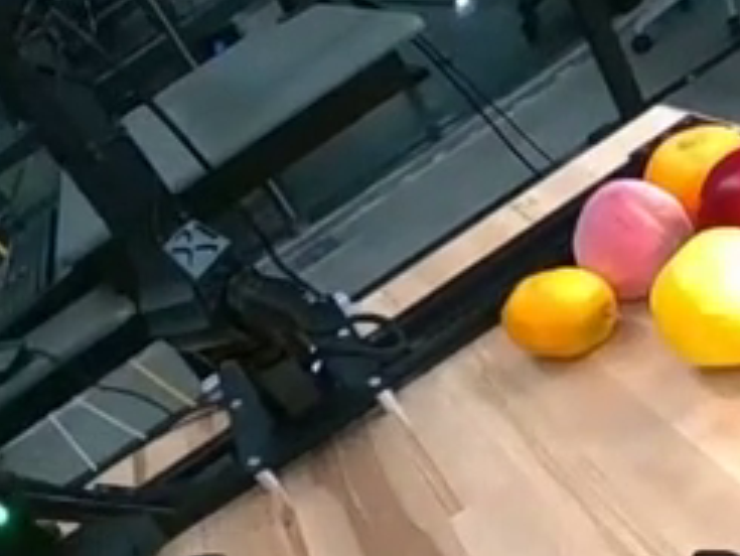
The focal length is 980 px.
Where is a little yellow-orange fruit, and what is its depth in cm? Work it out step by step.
Location: (560, 306)
Edge pixels: (502, 312), (617, 312)
Apparent size = 617 − 502 = 115 px
True size ≈ 7.5 cm
Depth = focal length × true size ÷ apparent size = 980 × 7.5 ÷ 115 = 63.9 cm
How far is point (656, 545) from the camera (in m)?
0.488
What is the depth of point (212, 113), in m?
1.231
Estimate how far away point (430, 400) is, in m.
0.710
